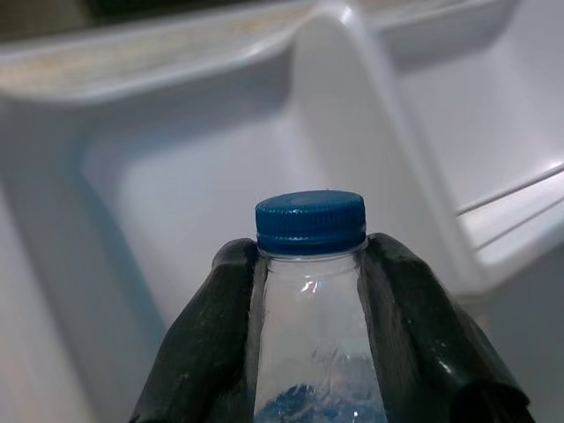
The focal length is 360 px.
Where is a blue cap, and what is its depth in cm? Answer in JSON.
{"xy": [310, 223], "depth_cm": 8.3}
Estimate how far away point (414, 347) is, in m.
0.060
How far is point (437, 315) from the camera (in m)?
0.063
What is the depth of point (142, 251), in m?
0.150
